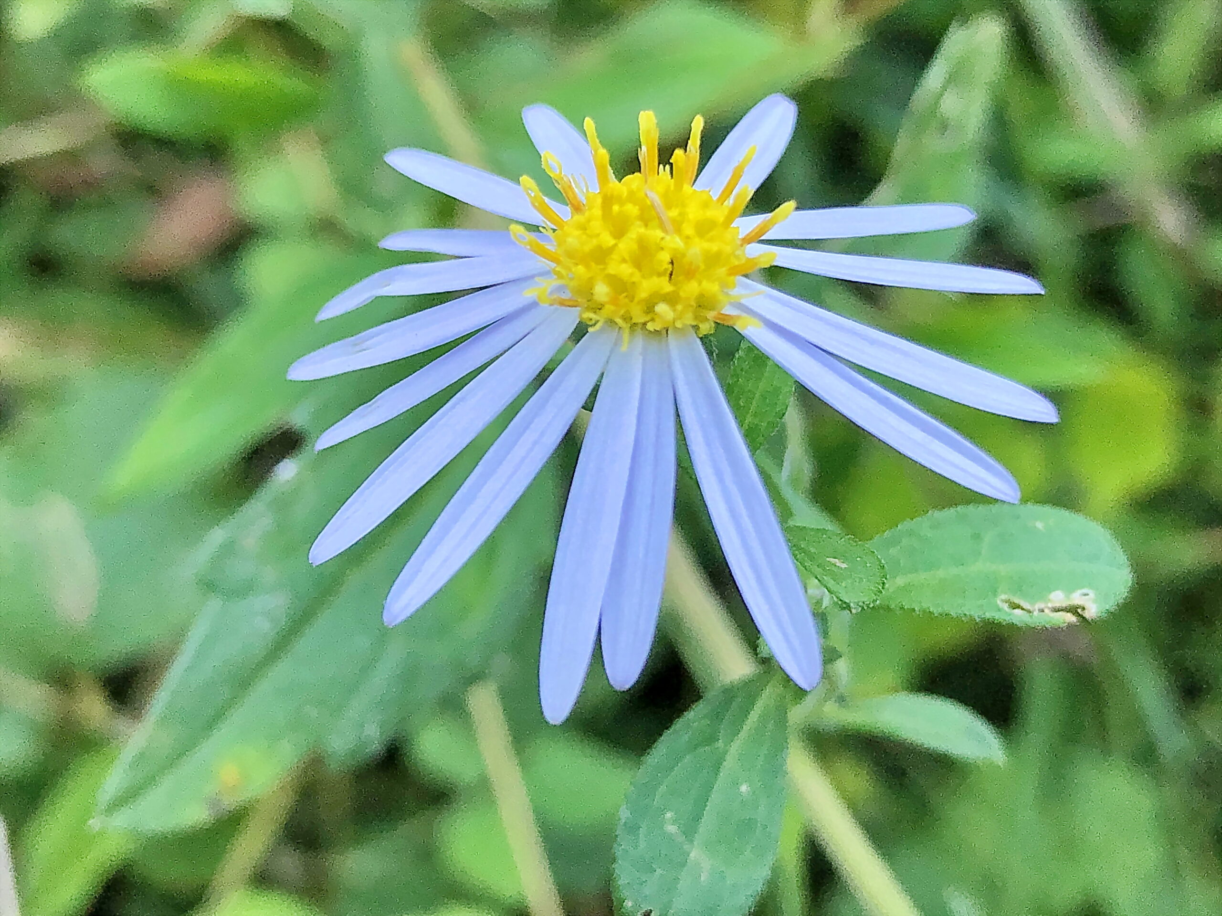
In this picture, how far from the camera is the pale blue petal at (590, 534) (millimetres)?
The camera is 56 mm from the pale blue petal at (590, 534).
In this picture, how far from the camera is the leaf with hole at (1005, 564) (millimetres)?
The camera is 60 mm from the leaf with hole at (1005, 564).
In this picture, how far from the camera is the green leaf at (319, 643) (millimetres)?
The camera is 70 mm from the green leaf at (319, 643).
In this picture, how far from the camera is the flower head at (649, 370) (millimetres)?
The camera is 62 mm from the flower head at (649, 370).
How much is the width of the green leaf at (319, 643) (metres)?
Around 0.012 m across.
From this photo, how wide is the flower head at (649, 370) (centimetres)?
roughly 2.9 cm
